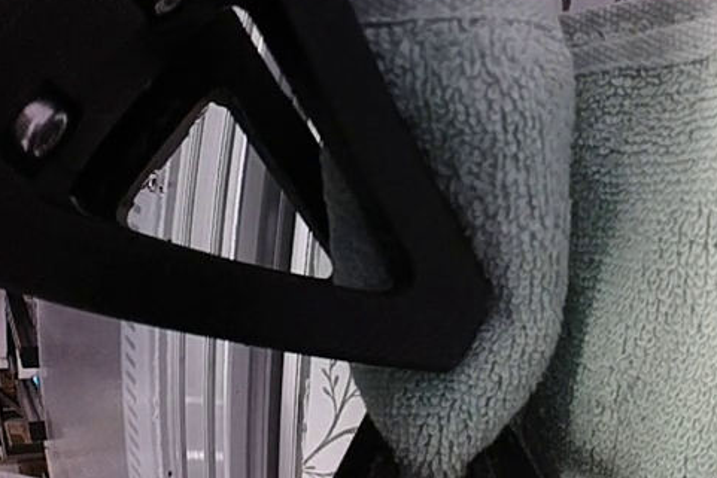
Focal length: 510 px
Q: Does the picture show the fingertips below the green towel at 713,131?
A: Yes.
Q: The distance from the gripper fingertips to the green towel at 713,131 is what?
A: Roughly 77 mm.
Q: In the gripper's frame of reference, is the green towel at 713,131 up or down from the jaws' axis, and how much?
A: 59 mm up.
